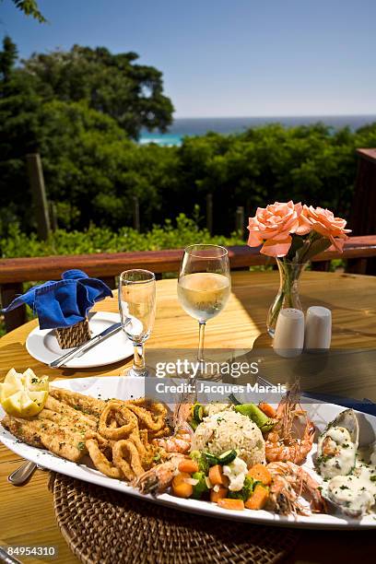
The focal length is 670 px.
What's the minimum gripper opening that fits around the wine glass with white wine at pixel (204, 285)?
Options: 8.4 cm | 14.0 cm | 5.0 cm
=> 8.4 cm
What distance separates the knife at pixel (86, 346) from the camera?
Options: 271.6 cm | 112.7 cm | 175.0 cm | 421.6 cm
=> 112.7 cm
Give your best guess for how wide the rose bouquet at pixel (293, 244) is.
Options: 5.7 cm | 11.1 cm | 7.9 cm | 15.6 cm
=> 15.6 cm
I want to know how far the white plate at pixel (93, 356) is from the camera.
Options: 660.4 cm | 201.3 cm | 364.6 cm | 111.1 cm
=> 111.1 cm
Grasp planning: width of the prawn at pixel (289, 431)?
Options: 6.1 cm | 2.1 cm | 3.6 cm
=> 6.1 cm
